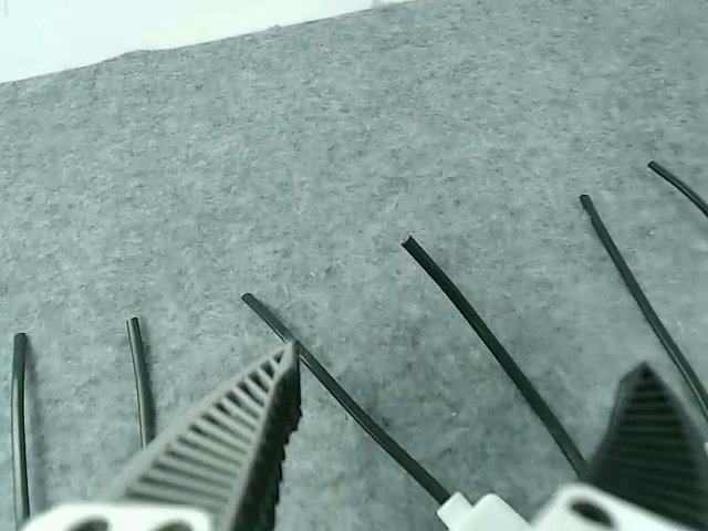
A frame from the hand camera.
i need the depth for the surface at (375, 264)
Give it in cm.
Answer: 22.9 cm or so.
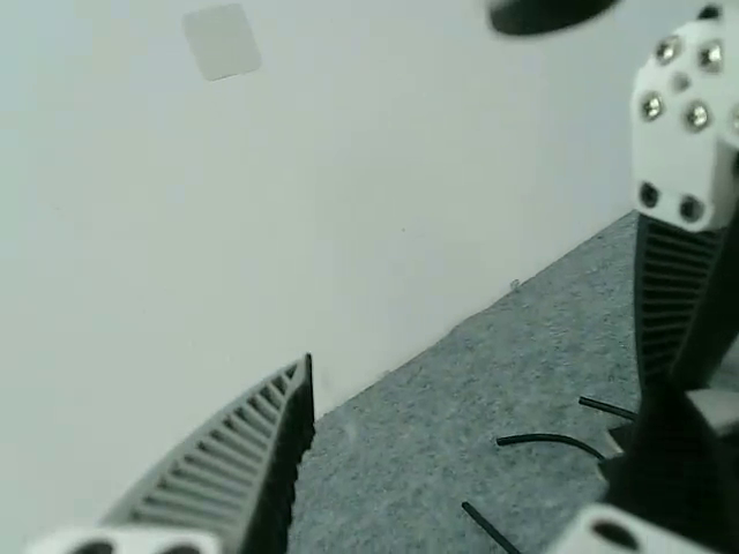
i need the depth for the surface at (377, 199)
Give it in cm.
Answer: 51.1 cm or so.
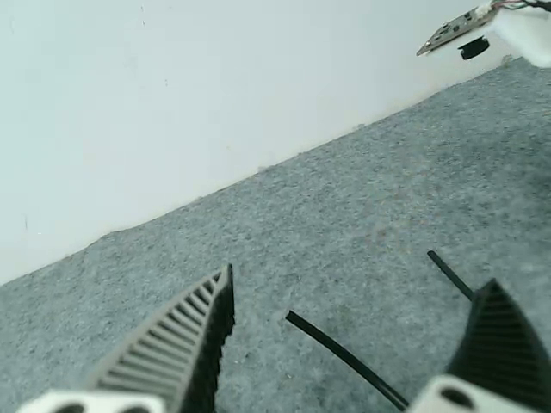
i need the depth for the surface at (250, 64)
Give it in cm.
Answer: 38.4 cm or so.
